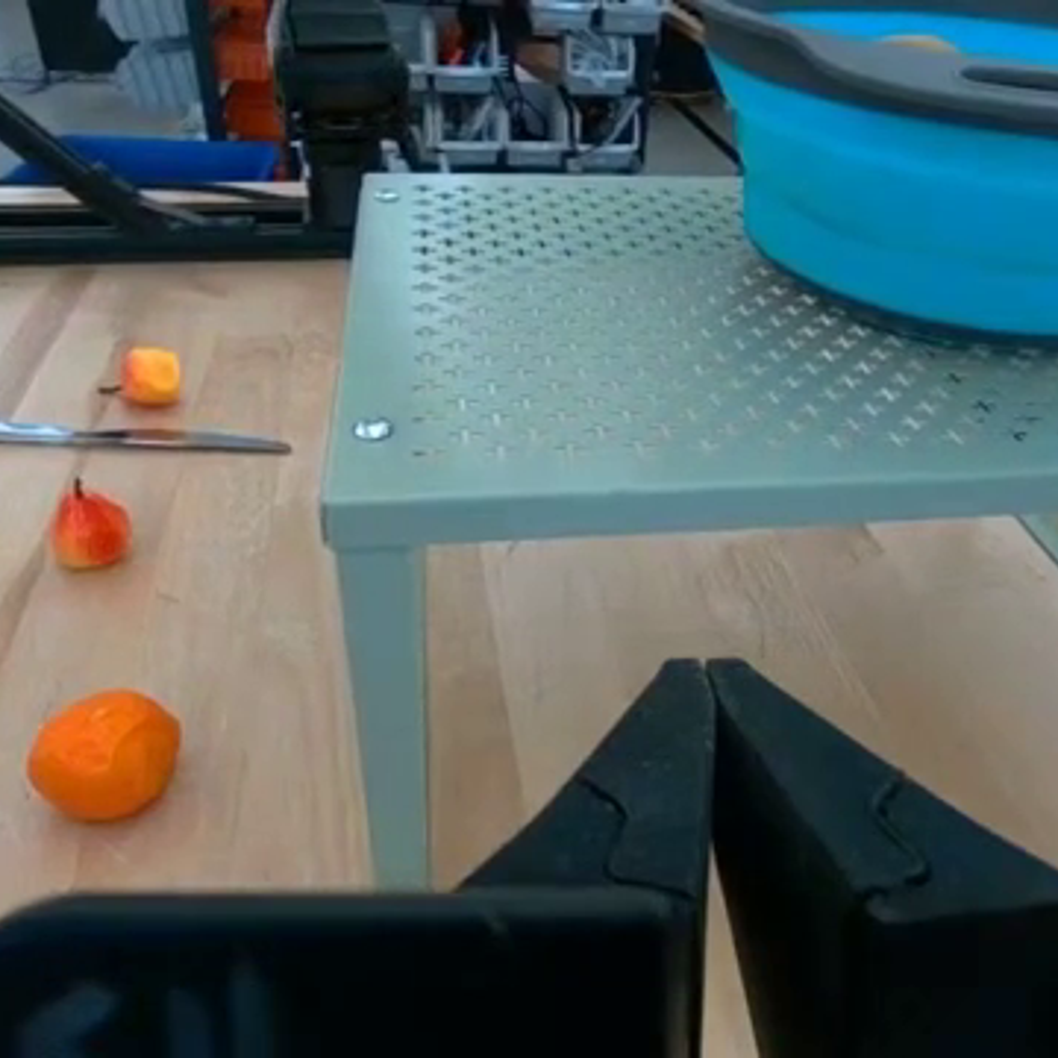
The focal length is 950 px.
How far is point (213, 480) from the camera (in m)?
0.465
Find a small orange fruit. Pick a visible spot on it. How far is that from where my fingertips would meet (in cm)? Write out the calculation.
Where the fingertips would meet: at (697, 697), depth ≈ 10.9 cm
Small orange fruit: at (104, 759), depth ≈ 29.4 cm
Forward = object depth − fingertip depth = 29.4 − 10.9 = 18.5 cm
Right of the fingertips ≈ -16.6 cm
Down from the fingertips ≈ 5.1 cm
Total distance = √(forward² + right² + down²) = √(18.5² + (-16.6)² + 5.1²) = 25.4 cm
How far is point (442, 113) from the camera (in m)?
2.244
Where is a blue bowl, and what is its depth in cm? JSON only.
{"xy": [1009, 216], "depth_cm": 22.8}
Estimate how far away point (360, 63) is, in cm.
63.3
